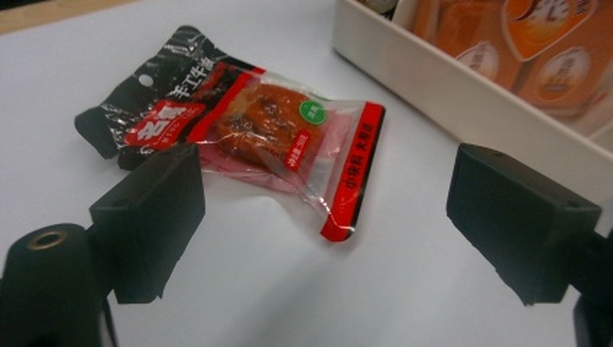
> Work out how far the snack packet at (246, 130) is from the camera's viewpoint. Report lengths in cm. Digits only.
16.9
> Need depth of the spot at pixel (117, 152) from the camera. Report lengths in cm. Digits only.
16.0
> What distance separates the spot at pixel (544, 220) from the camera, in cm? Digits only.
6.6
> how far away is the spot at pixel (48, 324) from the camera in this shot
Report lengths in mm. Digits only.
46
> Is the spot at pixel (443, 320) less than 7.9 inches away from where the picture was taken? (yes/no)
yes
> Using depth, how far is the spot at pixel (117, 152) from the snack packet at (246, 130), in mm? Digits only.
66
